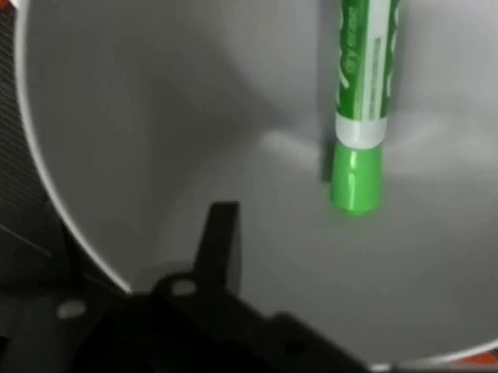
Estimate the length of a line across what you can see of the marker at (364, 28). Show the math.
Actual size ≈ 1.7 cm
Opposite edges: (340, 26), (396, 31)
Size in pixels = √((396 − 340)² + (31 − 26)²) = 56 px
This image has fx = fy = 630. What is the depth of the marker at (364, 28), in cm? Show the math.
Depth = focal length × actual size / size in pixels = 630 × 1.7 / 56 = 19.1 cm
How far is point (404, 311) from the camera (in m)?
0.199
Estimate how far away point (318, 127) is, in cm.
22.6
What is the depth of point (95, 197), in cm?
17.0
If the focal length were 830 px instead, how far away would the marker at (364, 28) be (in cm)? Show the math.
Depth = focal length × actual size / size in pixels = 830 × 1.7 / 56 = 25.2 cm
